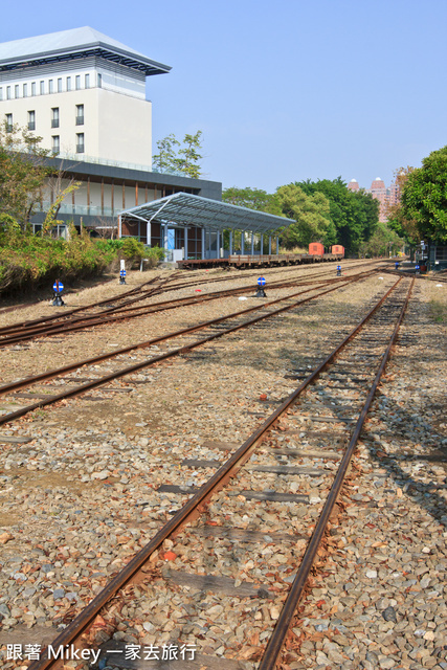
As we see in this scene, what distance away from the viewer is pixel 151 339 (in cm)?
1404

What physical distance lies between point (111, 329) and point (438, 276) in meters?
37.0

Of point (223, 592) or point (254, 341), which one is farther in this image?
point (254, 341)

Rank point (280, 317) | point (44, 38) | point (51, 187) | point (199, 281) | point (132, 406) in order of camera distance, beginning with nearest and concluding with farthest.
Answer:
point (132, 406) → point (280, 317) → point (199, 281) → point (51, 187) → point (44, 38)

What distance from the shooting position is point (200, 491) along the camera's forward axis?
541 cm

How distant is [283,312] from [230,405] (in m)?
12.3

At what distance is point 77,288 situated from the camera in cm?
2981

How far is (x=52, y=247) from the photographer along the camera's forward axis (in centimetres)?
2789

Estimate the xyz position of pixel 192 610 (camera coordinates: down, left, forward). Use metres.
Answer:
(1.69, 0.19, 3.80)

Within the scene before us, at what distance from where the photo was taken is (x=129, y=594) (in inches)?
155

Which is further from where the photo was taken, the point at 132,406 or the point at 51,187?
the point at 51,187

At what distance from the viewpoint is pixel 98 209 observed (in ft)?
177

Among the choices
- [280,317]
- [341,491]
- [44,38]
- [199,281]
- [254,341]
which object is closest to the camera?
[341,491]

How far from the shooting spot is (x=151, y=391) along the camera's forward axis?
9500 millimetres

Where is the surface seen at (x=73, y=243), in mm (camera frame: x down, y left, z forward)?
(-4540, 7420, 30828)

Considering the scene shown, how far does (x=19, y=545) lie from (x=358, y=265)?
74.6 meters

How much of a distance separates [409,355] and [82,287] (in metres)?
20.5

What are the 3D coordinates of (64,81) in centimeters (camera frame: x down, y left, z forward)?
(-2605, 1633, 6381)

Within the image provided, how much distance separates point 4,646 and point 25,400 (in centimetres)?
567

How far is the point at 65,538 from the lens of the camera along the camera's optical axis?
474 cm

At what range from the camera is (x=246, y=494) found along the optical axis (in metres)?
5.57

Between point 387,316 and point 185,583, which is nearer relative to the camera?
point 185,583

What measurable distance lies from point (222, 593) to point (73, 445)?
3.39 metres
